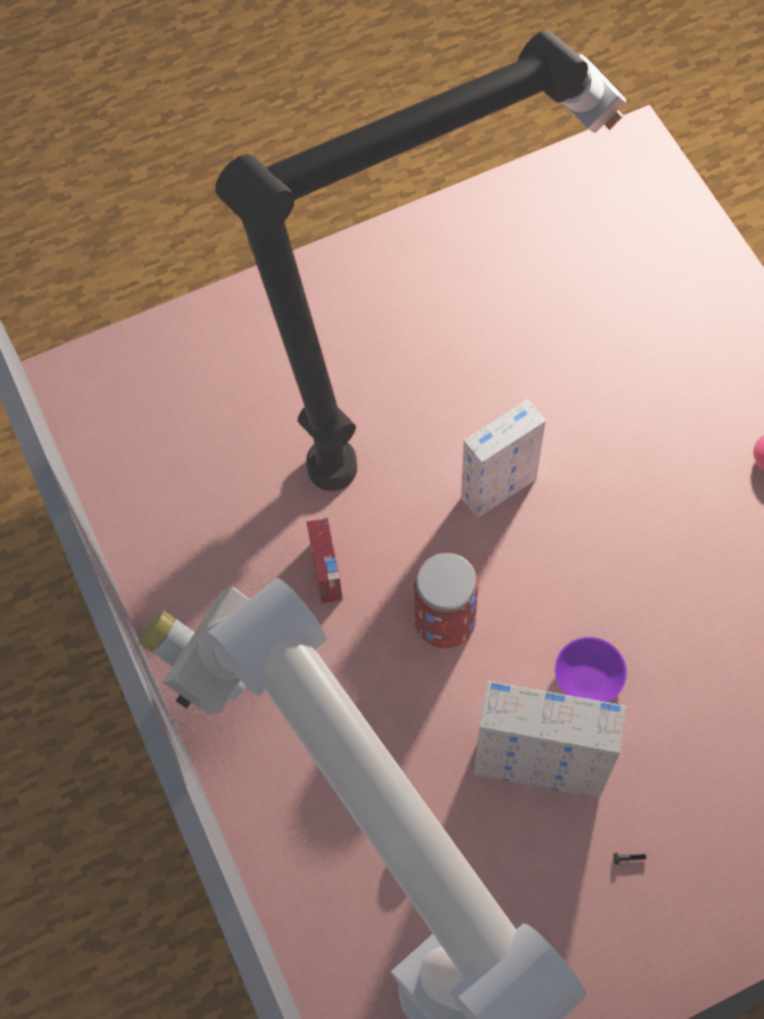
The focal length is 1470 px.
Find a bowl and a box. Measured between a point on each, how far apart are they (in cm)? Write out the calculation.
Bowl: at (591, 670), depth ≈ 188.2 cm
Box: at (324, 560), depth ≈ 187.8 cm
Offset across the image ≈ 36.9 cm
Depth offset = 188.2 - 187.8 = 0.4 cm
Total distance = √(offset across the image² + depth offset²) = √(36.9² + 0.4²) = 36.9 cm
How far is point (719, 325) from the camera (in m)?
2.094
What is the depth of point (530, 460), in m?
1.927
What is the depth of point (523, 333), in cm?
209.7
